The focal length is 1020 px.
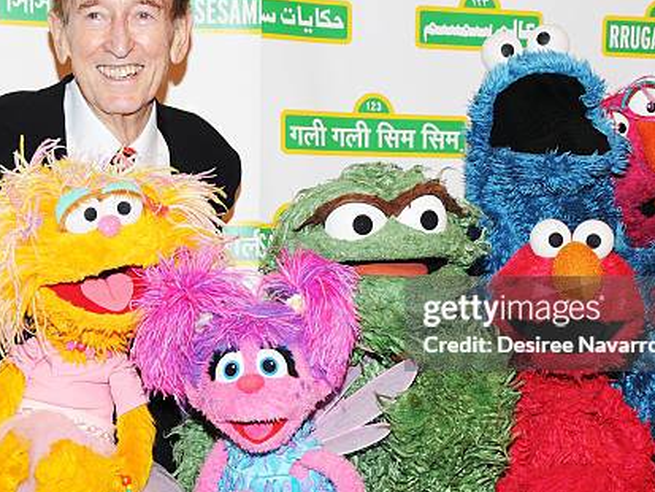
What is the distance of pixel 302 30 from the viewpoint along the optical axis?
80.3 inches

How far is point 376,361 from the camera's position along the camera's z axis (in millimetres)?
1355

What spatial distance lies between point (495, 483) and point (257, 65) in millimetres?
994

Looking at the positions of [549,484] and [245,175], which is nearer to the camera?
[549,484]

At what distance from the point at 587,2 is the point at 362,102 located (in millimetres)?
549

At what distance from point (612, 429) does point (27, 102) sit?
977 millimetres

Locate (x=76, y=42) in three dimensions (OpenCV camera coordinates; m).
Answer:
(-0.37, -0.30, 1.51)

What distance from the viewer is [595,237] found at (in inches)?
55.5

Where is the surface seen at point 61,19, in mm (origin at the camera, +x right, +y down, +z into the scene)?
(-407, -345, 1540)

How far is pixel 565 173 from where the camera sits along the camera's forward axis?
1396 millimetres

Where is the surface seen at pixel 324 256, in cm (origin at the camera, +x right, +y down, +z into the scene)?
(0, 1, 129)

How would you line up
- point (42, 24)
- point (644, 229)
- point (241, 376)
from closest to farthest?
point (241, 376)
point (644, 229)
point (42, 24)

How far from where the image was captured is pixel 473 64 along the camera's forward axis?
7.08 feet

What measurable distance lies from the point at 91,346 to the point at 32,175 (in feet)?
0.74

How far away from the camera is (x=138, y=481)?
1.26 metres

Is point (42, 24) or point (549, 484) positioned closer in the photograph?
point (549, 484)

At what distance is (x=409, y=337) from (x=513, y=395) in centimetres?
17

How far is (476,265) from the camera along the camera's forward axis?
58.6 inches

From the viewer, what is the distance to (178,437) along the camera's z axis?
1533mm

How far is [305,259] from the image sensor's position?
4.01ft

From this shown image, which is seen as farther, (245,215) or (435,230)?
(245,215)

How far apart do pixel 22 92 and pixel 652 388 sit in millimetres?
1052

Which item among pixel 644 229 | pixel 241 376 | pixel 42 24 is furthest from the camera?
pixel 42 24
